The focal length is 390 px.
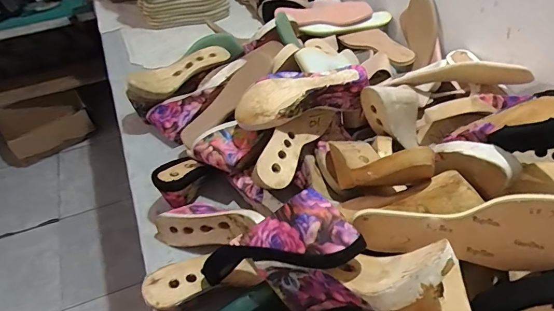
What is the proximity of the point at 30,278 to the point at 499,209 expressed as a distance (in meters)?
1.583

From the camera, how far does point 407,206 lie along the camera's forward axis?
46.7cm

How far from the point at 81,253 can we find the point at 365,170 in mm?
1392

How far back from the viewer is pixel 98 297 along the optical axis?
1.342 m

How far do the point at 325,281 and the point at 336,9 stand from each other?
0.773 metres

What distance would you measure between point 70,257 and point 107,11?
3.050 feet

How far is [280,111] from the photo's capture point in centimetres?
63.7

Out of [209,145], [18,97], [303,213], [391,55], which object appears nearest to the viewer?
[303,213]

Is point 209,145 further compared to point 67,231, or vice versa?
point 67,231

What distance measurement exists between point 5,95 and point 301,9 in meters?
1.635

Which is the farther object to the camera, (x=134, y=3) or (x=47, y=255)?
(x=47, y=255)

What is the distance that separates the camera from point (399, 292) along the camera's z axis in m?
0.369

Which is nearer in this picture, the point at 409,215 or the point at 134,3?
the point at 409,215

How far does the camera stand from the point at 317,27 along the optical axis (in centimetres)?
96.3

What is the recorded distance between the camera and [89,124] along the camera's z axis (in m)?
1.855

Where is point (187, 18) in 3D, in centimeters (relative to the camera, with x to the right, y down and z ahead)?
(-26.9, -41.2, 117.2)

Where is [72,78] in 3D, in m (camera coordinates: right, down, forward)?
(-0.971, -0.366, 1.855)

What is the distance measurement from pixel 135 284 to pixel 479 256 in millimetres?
1259

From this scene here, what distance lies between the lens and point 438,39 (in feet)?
2.635

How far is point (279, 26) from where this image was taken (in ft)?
2.777

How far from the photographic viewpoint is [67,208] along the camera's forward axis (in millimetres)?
1627

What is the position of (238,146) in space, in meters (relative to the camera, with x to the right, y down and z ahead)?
(-0.069, -0.015, 0.697)

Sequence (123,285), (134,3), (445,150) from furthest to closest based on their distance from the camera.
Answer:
1. (123,285)
2. (134,3)
3. (445,150)
